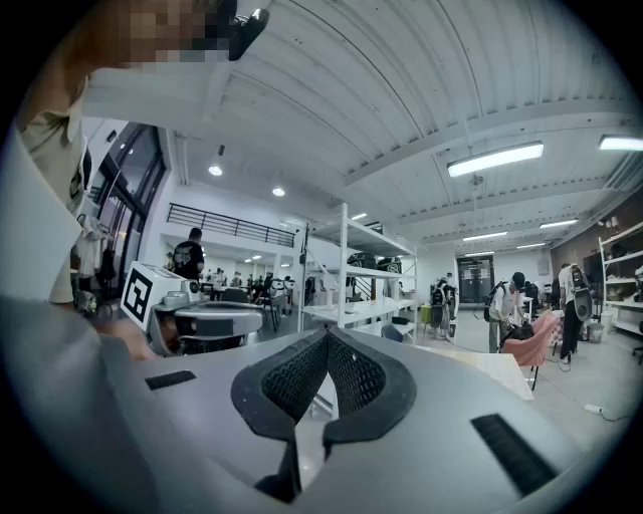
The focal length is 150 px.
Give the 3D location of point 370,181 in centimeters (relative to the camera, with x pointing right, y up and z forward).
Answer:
(72.4, 122.6, 230.8)

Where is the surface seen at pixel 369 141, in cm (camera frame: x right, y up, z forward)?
(51.6, 137.8, 153.8)

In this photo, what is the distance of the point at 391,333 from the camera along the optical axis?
1.607 metres

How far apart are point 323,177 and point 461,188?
2.447 meters

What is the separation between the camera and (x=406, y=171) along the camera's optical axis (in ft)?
6.407

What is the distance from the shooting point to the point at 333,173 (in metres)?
2.181

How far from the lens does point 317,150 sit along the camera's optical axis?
1.737 meters

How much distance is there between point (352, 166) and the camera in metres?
2.000

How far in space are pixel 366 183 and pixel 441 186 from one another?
134.2 centimetres

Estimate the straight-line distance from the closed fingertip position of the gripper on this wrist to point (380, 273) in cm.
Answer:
161.6

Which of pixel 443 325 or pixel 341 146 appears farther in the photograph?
pixel 443 325

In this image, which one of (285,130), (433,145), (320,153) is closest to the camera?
(433,145)

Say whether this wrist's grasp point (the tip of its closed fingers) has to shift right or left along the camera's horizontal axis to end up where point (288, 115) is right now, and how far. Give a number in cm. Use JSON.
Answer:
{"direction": "left", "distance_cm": 39.0}

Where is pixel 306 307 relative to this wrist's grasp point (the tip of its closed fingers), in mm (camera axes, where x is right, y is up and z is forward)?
(-203, -515, 1480)

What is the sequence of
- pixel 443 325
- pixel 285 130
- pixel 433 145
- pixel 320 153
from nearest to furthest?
pixel 433 145
pixel 285 130
pixel 320 153
pixel 443 325

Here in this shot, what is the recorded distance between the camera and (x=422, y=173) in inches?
75.83

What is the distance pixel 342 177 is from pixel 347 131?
0.843m

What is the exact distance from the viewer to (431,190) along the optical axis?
2.283m

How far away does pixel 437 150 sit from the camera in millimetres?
1251

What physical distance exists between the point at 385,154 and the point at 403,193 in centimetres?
106.2

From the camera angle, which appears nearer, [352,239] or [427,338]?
[352,239]

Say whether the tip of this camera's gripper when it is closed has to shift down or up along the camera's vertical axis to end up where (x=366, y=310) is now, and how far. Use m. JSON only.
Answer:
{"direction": "down", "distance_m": 0.520}

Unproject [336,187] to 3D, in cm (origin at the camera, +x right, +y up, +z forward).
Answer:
(16.7, 116.9, 246.6)

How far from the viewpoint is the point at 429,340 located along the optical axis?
2903 millimetres

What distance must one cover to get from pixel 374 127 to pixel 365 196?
4.630 ft

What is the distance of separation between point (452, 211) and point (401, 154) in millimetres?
2036

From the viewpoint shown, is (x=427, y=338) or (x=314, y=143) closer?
(x=314, y=143)
